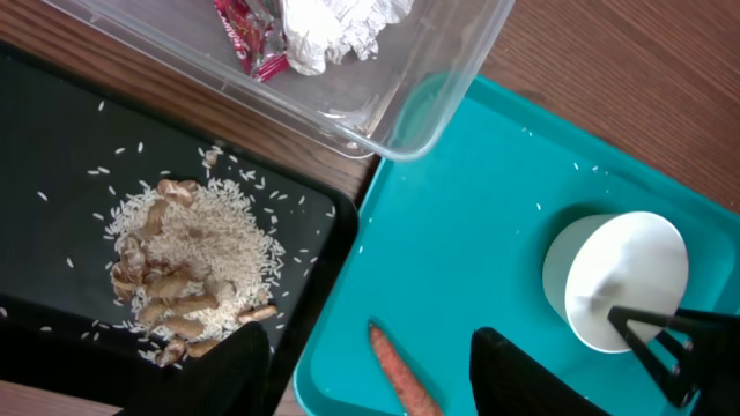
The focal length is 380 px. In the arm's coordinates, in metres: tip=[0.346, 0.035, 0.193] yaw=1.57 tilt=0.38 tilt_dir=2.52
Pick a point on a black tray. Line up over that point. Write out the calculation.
Black tray: pixel (65, 132)
Where the gripper would land: (311, 217)
Gap right in the image ≈ -0.156 m
Gap up in the image ≈ 0.060 m
Image right, in the arm's axes = (cos(yaw), sin(yaw)) = (cos(1.57), sin(1.57)) = (0.001, 1.000)
Image up, in the arm's axes = (-sin(yaw), cos(yaw)) = (-1.000, 0.001)
Move = gap right × image right + gap up × image up = -0.156 × (0.001, 1.000) + 0.060 × (-1.000, 0.001) = (-0.060, -0.156) m
New position = tip + move = (0.346, 0.035) + (-0.060, -0.156) = (0.286, -0.121) m
Distance to move = √((-0.060)² + (-0.156)²) = 0.167 m
Lined up before moving (within 0.02 m)? 0.167 ≥ 0.02, so no
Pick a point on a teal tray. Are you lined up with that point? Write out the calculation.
Teal tray: pixel (466, 213)
Where the gripper would land: (311, 217)
Gap right in the image ≈ 0.127 m
Gap up in the image ≈ 0.000 m
Image right, in the arm's axes = (cos(yaw), sin(yaw)) = (cos(1.57), sin(1.57)) = (0.001, 1.000)
Image up, in the arm's axes = (-sin(yaw), cos(yaw)) = (-1.000, 0.001)
Move = gap right × image right + gap up × image up = 0.127 × (0.001, 1.000) + 0.000 × (-1.000, 0.001) = (0.000, 0.127) m
New position = tip + move = (0.346, 0.035) + (0.000, 0.127) = (0.346, 0.162) m
Distance to move = √(0.000² + 0.127²) = 0.127 m
Lined up (within 0.02 m)? 0.127 ≥ 0.02, so no
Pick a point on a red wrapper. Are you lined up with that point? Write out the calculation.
Red wrapper: pixel (250, 16)
Where the gripper would land: (311, 217)
Gap right in the image ≈ -0.036 m
Gap up in the image ≈ 0.124 m
Image right, in the arm's axes = (cos(yaw), sin(yaw)) = (cos(1.57), sin(1.57)) = (0.001, 1.000)
Image up, in the arm's axes = (-sin(yaw), cos(yaw)) = (-1.000, 0.001)
Move = gap right × image right + gap up × image up = -0.036 × (0.001, 1.000) + 0.124 × (-1.000, 0.001) = (-0.124, -0.036) m
New position = tip + move = (0.346, 0.035) + (-0.124, -0.036) = (0.222, -0.001) m
Distance to move = √((-0.124)² + (-0.036)²) = 0.129 m
Lined up (within 0.02 m)? 0.129 ≥ 0.02, so no
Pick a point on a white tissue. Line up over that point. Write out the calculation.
White tissue: pixel (332, 28)
Where the gripper would land: (311, 217)
Gap right in the image ≈ 0.011 m
Gap up in the image ≈ 0.122 m
Image right, in the arm's axes = (cos(yaw), sin(yaw)) = (cos(1.57), sin(1.57)) = (0.001, 1.000)
Image up, in the arm's axes = (-sin(yaw), cos(yaw)) = (-1.000, 0.001)
Move = gap right × image right + gap up × image up = 0.011 × (0.001, 1.000) + 0.122 × (-1.000, 0.001) = (-0.122, 0.011) m
New position = tip + move = (0.346, 0.035) + (-0.122, 0.011) = (0.224, 0.046) m
Distance to move = √((-0.122)² + 0.011²) = 0.122 m
Lined up before moving (within 0.02 m)? 0.122 ≥ 0.02, so no
